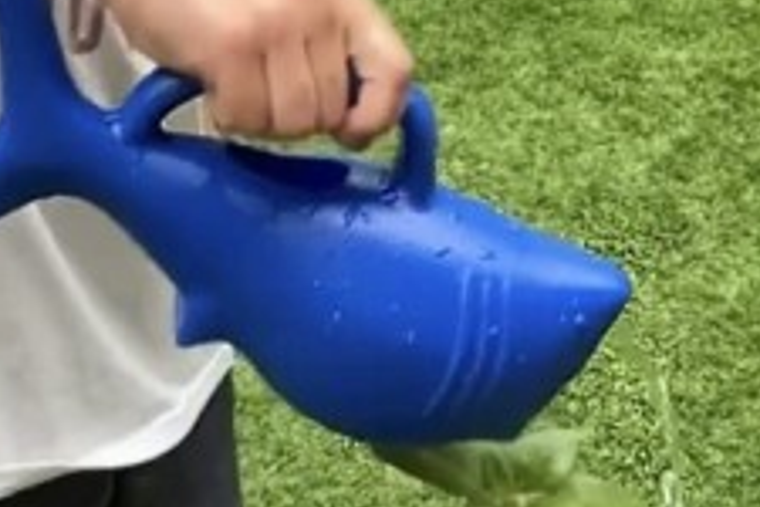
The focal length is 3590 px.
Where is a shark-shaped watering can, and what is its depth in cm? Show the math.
Position in the image: (282, 234)
Endpoints: (5, 86), (565, 383)
Size in the image = √((565 - 5)² + (383 - 86)²) = 634 px
Actual size ≈ 28.3 cm
Depth = focal length · actual size / size in the image = 3590 · 28.3 / 634 = 160.2 cm
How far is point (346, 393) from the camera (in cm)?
160.4
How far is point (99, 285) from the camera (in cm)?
202.3
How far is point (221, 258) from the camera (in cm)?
163.0
